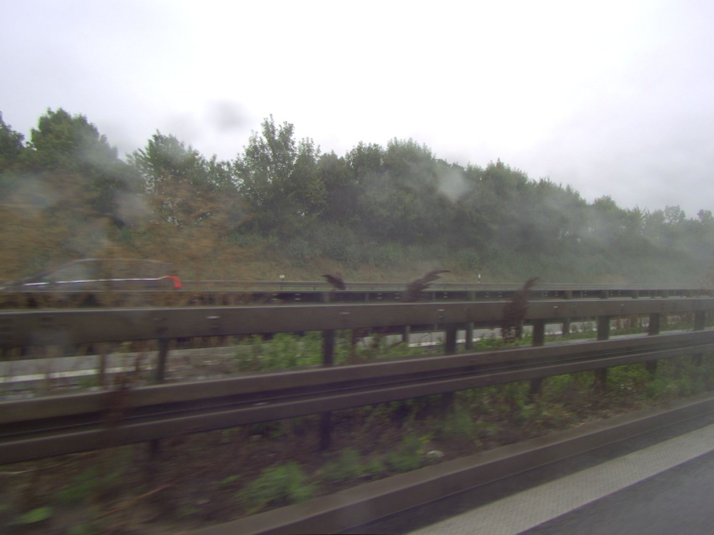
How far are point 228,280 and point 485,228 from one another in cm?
4443

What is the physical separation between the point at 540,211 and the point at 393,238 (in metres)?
19.1

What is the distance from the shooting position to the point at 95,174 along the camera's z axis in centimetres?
2445

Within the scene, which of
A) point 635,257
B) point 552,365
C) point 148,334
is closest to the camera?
point 148,334

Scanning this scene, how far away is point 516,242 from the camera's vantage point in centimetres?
4622

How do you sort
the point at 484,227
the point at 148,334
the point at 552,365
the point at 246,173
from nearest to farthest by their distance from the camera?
the point at 148,334
the point at 552,365
the point at 246,173
the point at 484,227

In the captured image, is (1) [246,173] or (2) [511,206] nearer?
(1) [246,173]

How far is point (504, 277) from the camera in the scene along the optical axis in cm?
3853

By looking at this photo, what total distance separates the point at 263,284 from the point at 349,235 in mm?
29372

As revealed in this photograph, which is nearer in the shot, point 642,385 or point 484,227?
point 642,385

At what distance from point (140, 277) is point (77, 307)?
609 mm

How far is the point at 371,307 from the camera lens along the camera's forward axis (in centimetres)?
356

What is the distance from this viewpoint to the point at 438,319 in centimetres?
393

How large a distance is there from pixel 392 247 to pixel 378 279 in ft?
14.4

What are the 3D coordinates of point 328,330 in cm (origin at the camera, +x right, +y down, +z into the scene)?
(-22, 46, 335)

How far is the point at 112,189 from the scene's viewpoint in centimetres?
2484

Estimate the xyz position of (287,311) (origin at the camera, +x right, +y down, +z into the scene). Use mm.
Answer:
(-498, 301, 3130)

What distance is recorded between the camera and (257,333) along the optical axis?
3.01 meters

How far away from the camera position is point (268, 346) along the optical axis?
14.5 ft

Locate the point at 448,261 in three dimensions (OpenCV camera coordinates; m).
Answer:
(7.51, -0.43, 36.42)

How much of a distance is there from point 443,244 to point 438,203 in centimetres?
360

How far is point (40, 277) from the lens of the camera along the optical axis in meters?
3.17

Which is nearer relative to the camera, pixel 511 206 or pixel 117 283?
pixel 117 283
